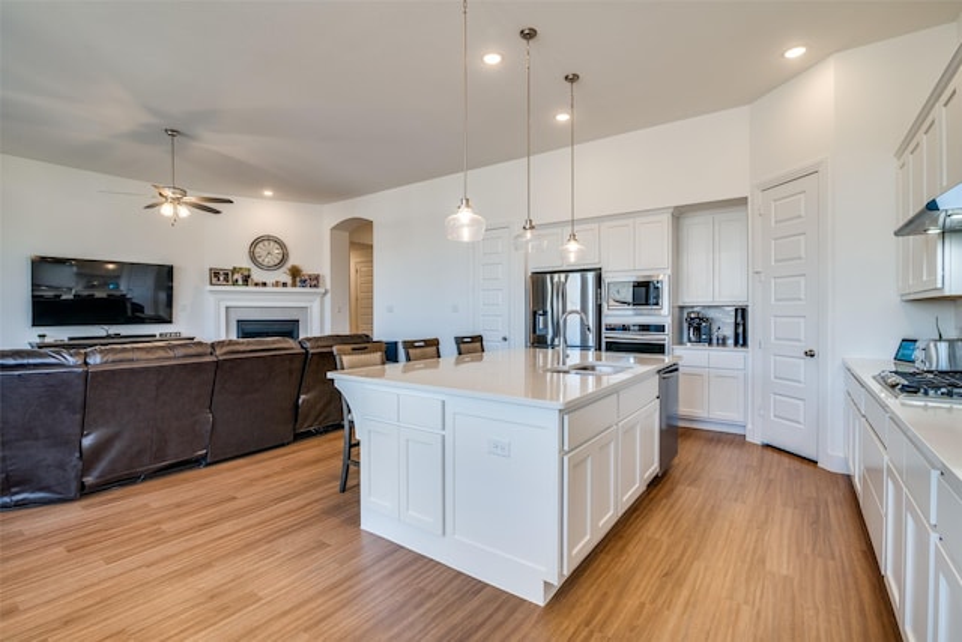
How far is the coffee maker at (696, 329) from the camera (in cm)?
482.4
